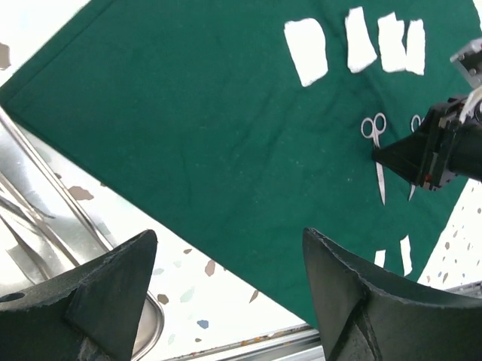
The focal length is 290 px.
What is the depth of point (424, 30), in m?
0.441
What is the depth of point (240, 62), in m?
0.295
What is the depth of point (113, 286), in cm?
9.5
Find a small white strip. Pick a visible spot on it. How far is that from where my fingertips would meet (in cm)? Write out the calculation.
Where the fingertips would meet: at (229, 231), depth ≈ 14.8 cm
Small white strip: at (303, 34), depth ≈ 32.9 cm
Forward = object depth - fingertip depth = 32.9 - 14.8 = 18.1 cm
Right of the fingertips ≈ 7.4 cm
Down from the fingertips ≈ -19.3 cm
Distance = sqrt(forward^2 + right^2 + down^2) = sqrt(18.1^2 + 7.4^2 + (-19.3)^2) = 27.5 cm
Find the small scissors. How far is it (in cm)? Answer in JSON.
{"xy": [373, 134], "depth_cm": 40.9}
